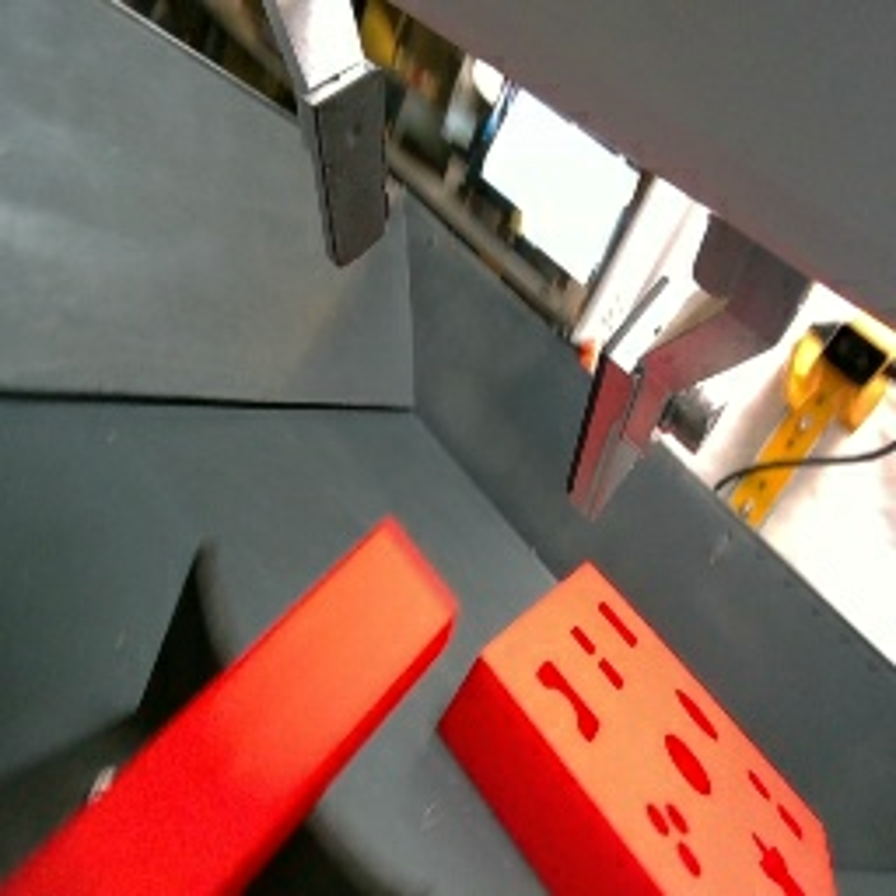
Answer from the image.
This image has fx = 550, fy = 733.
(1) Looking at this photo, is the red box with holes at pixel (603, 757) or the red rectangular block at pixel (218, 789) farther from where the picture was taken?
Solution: red box with holes
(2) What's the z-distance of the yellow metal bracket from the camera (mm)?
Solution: 494
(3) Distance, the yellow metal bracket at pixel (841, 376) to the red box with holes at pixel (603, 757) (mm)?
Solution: 380
